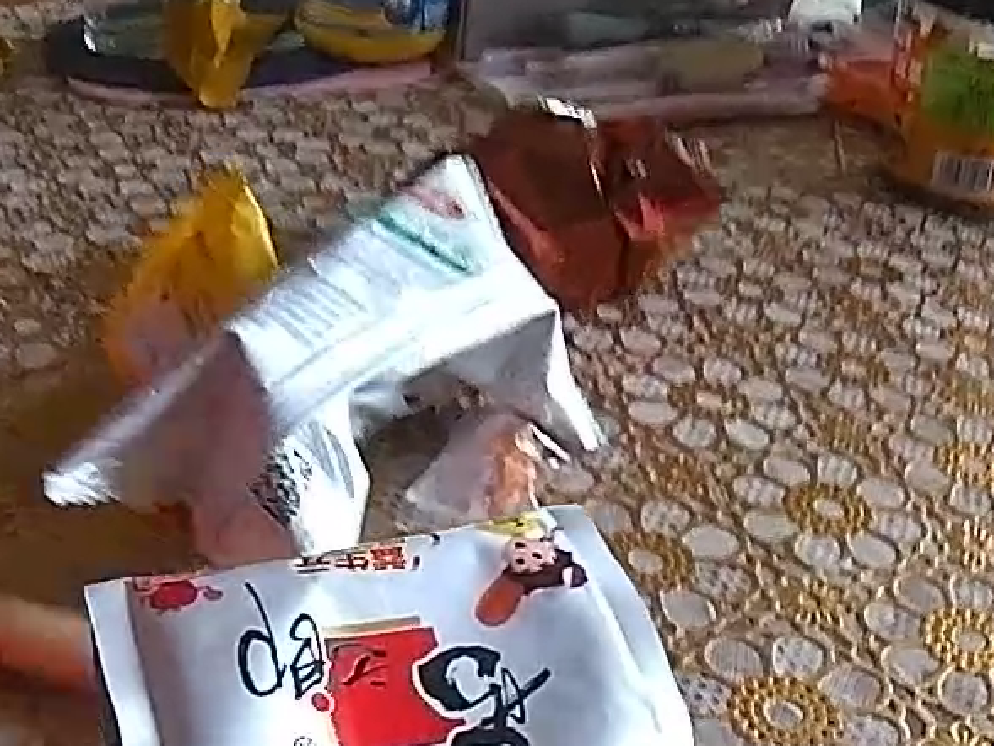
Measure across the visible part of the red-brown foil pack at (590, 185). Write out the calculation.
True span ≈ 5.2 cm
Endpoints: (529, 107), (660, 273)
Span in pixels = √((660 − 529)² + (273 − 107)²) = 211 px
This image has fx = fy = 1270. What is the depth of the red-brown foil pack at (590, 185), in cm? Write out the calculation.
Distance = focal length × true span ÷ span in pixels = 1270 × 5.2 ÷ 211 = 31.3 cm
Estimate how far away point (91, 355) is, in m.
0.300
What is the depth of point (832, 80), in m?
0.477
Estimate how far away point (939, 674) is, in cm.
22.7
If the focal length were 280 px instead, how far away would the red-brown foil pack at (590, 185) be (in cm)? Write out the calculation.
Distance = focal length × true span ÷ span in pixels = 280 × 5.2 ÷ 211 = 6.9 cm
